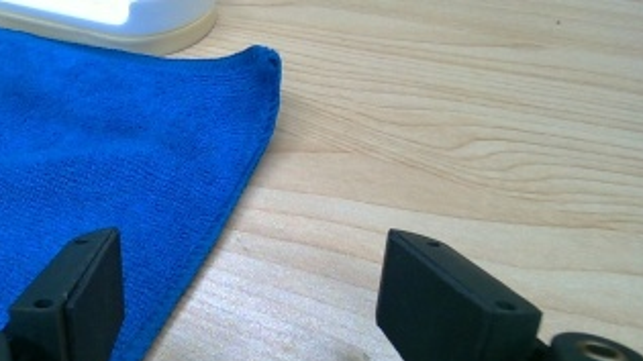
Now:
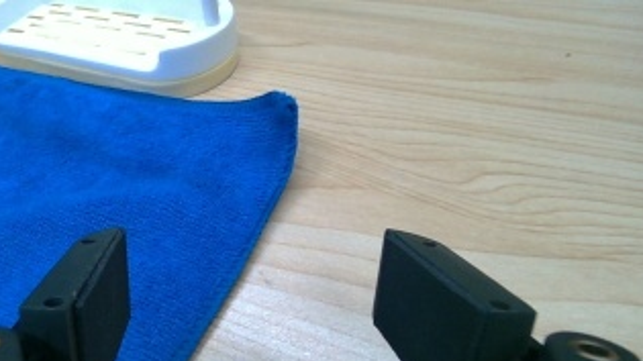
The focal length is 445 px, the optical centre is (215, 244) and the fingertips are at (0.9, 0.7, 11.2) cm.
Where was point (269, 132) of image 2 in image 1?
[249, 91]
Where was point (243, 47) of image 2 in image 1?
[222, 6]
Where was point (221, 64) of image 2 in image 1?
[197, 20]
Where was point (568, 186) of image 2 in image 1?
[561, 153]
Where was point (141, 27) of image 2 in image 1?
out of view
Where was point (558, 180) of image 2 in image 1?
[551, 147]
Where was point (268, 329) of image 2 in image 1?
[246, 300]
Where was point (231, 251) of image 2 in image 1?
[207, 217]
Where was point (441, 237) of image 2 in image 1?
[432, 204]
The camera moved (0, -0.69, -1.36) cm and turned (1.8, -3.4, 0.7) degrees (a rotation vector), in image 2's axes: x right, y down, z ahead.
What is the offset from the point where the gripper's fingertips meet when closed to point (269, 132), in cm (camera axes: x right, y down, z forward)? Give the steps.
In image 1: (249, 91)
Lens distortion: small
With the camera's turn undone = (249, 91) rotated by (-1.8, 3.4, -0.7) degrees = (273, 105)
Disparity in y = 105 − 132 = -27 px
Pixels from centre = 105 − 244 = -139 px
Depth = (focal length × move down − pixels from centre × move ahead) / disparity = (445 × (-0.69) − (-139) × (-1.36)) / (-27) = (-307.05 − 189.04) / (-27) = -496.09 / (-27) = 18.4 cm
Right of the camera = (x − centre x) × depth / focal length = (269 − 215) × 18.4 / 445 = 2.2 cm
Down from the camera = (y − centre y) × depth / focal length = (132 − 244) × 18.4 / 445 = -4.6 cm
Offset = (right, down, depth) − fingertips = (2.2, -4.6, 18.4) − (0.9, 0.7, 11.2) = (1.3, -5.3, 7.2) cm
Would closing now pinch that exact spot? no
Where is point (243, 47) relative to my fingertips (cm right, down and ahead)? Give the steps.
In image 1: (222, 6)
Lens distortion: small
With the camera's turn undone = (222, 6) rotated by (-1.8, 3.4, -0.7) degrees = (245, 23)
Disparity in y = 23 − 47 = -24 px
Pixels from centre = 23 − 244 = -221 px
Depth = (focal length × move down − pixels from centre × move ahead) / disparity = (445 × (-0.69) − (-221) × (-1.36)) / (-24) = (-307.05 − 300.56) / (-24) = -607.61 / (-24) = 25.3 cm
Right of the camera = (x − centre x) × depth / focal length = (243 − 215) × 25.3 / 445 = 1.6 cm
Down from the camera = (y − centre y) × depth / focal length = (47 − 244) × 25.3 / 445 = -11.2 cm
Offset = (right, down, depth) − fingertips = (1.6, -11.2, 25.3) − (0.9, 0.7, 11.2) = (0.7, -11.9, 14.1) cm
Would closing now pinch that exact spot? no
